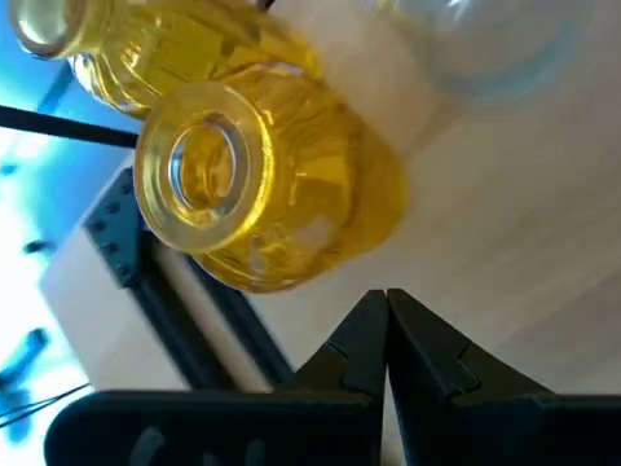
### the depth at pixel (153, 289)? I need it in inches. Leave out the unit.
11.4

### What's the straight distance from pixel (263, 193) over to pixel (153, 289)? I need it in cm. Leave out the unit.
20.1

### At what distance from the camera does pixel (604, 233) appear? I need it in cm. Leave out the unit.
14.8

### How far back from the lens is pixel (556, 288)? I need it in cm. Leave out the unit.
15.7

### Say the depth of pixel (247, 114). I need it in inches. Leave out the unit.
4.7

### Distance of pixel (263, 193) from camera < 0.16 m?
Yes

